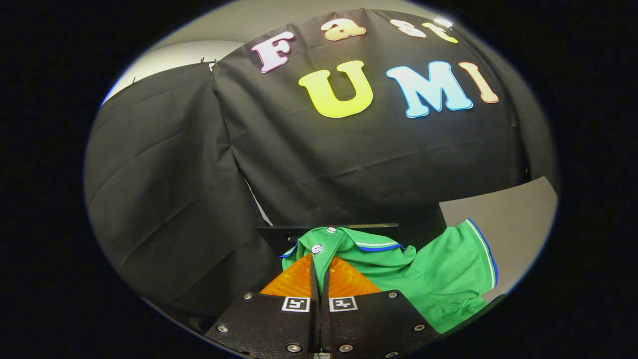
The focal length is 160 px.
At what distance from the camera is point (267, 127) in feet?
2.392

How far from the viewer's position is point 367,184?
775mm

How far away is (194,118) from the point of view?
1.908 ft

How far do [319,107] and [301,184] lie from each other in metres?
0.447

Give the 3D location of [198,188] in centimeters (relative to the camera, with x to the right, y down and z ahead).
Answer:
(-58.7, 1.1, 60.0)

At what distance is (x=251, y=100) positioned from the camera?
2.232 feet

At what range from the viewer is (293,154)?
77.9 centimetres

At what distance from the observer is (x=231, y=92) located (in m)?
0.653

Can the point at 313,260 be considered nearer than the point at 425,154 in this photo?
Yes

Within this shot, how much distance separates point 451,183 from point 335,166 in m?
0.613

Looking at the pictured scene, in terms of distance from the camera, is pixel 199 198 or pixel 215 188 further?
pixel 215 188

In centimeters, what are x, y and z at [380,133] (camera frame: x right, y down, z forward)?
(25.6, -27.1, 67.5)

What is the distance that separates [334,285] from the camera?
90 millimetres

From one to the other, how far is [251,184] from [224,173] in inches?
6.32

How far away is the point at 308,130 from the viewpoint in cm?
73.0

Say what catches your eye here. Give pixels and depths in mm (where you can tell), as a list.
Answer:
- white button [317,249]
- black cloth wall [199,189]: 604 mm

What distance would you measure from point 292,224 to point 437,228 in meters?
0.872

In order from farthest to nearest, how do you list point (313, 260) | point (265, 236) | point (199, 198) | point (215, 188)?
1. point (215, 188)
2. point (199, 198)
3. point (265, 236)
4. point (313, 260)
